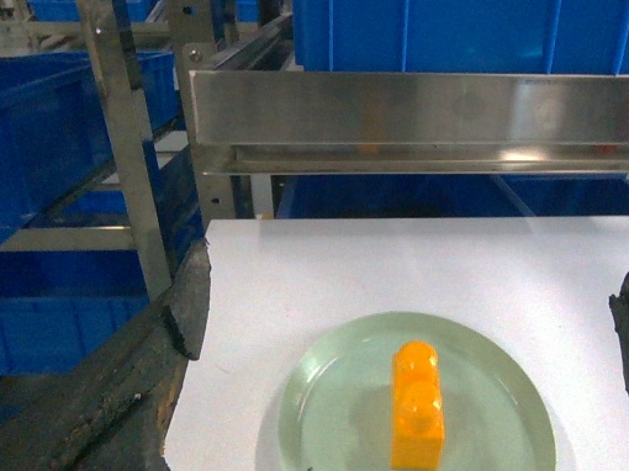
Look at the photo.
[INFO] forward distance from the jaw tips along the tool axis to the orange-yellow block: 0.10 metres.
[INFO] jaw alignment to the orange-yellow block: 0.03 metres to the right, 0.21 metres down.
